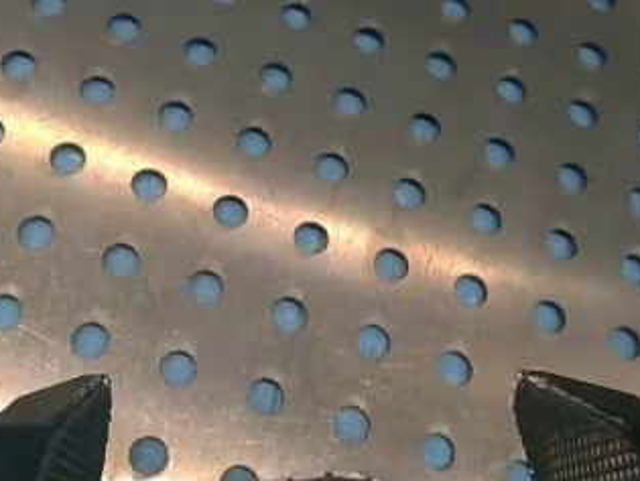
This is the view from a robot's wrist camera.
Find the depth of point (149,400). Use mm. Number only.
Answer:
163
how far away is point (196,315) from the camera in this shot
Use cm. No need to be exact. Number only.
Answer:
17
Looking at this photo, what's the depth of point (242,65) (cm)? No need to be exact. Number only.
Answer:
20
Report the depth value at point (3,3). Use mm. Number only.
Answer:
191
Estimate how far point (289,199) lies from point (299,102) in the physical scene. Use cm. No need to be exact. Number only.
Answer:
3
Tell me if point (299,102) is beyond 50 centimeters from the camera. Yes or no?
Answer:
No
